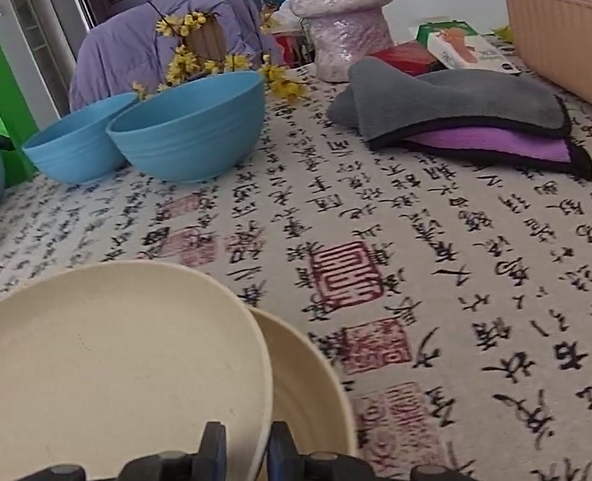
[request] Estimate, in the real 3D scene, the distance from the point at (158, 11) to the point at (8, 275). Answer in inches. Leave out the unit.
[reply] 39.9
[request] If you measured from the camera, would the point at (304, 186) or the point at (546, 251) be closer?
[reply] point at (546, 251)
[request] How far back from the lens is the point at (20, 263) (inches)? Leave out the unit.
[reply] 15.4
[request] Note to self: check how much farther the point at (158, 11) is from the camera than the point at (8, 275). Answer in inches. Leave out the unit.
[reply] 30.9
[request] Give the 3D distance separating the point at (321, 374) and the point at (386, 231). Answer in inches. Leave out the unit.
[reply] 6.1
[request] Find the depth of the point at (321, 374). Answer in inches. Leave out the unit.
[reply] 6.0
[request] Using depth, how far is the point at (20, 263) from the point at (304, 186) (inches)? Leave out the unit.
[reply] 10.1
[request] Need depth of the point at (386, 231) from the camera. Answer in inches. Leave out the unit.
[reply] 11.5
